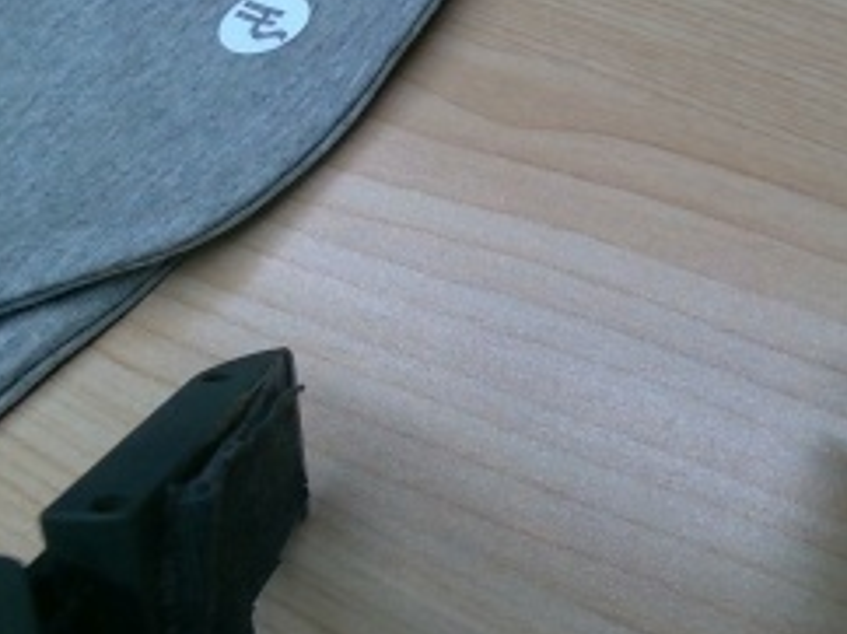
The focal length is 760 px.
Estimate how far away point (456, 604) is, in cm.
10.2
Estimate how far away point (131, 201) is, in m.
0.127
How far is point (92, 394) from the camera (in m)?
0.117
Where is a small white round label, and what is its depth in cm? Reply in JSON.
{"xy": [264, 19], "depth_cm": 14.8}
